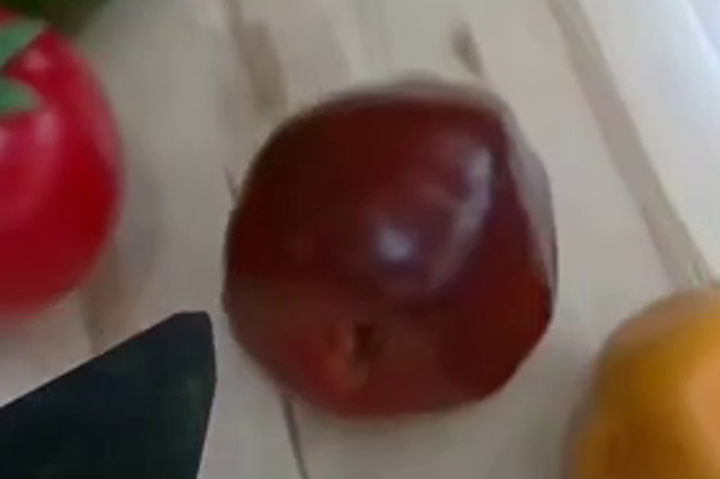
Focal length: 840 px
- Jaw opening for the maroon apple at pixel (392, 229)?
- I'd estimate 7.2 cm.
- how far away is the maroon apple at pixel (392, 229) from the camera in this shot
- Looks like 16.3 cm.
